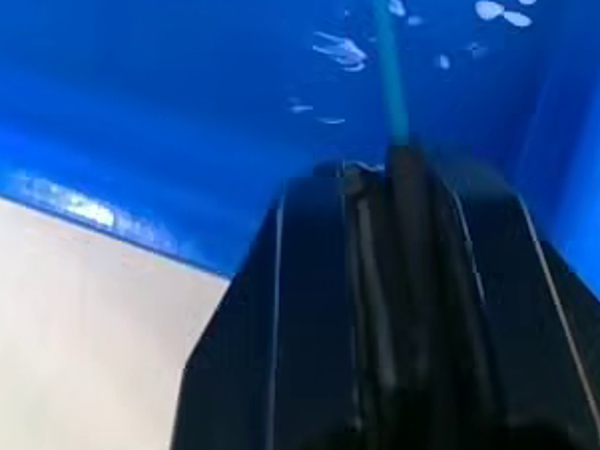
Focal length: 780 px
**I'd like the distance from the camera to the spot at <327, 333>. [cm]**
6.2 cm.

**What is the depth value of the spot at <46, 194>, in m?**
0.109 m.

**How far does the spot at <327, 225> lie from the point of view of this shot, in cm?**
7.2 cm.

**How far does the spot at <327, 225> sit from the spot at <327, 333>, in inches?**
0.5 in.

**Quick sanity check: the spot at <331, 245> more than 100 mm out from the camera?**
No.

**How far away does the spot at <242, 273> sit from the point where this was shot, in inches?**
2.8 in.

